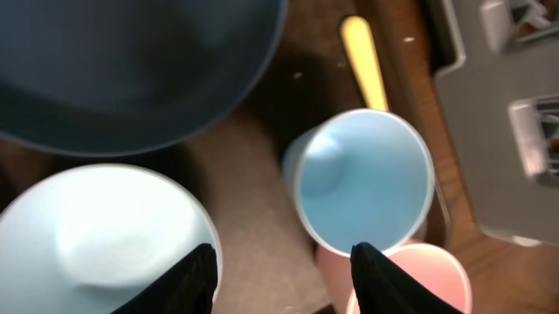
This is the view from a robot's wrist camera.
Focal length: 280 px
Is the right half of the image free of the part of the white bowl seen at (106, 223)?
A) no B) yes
B)
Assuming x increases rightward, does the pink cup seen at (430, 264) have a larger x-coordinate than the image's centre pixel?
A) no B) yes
B)
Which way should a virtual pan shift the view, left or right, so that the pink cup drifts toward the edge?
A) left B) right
A)
